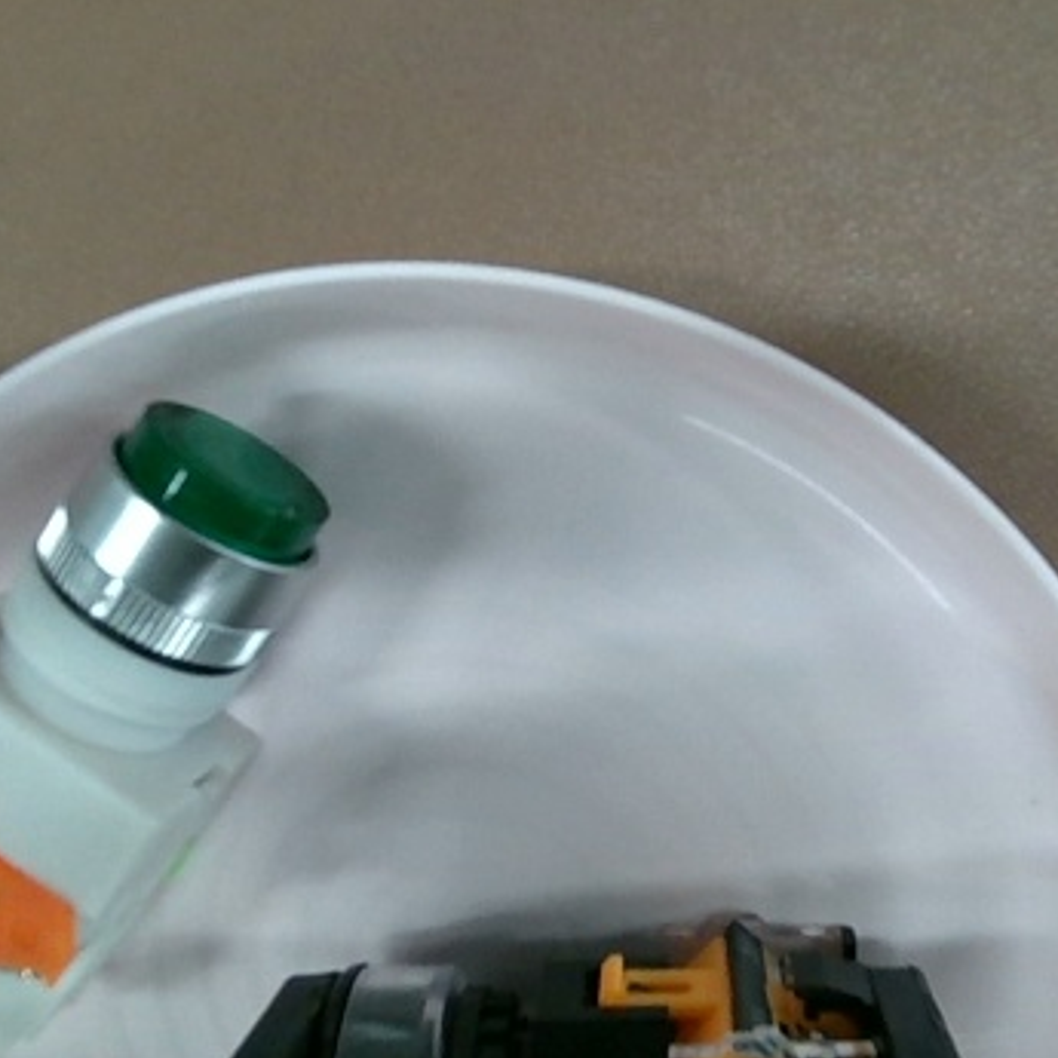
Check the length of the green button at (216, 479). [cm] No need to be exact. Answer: 2 centimetres.
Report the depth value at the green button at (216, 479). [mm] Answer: 128 millimetres.
